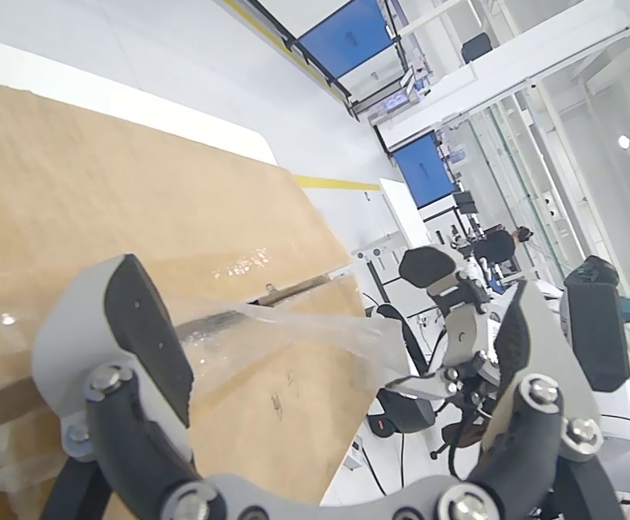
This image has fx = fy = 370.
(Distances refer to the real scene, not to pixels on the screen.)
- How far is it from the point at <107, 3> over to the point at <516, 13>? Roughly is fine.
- 7.9 meters
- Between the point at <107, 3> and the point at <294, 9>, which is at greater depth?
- the point at <294, 9>
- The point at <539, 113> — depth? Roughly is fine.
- 7.3 meters
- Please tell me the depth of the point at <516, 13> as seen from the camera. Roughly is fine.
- 6.8 meters
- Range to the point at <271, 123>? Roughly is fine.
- 2.8 meters
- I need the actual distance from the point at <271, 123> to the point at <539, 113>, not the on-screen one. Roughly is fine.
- 6.9 meters
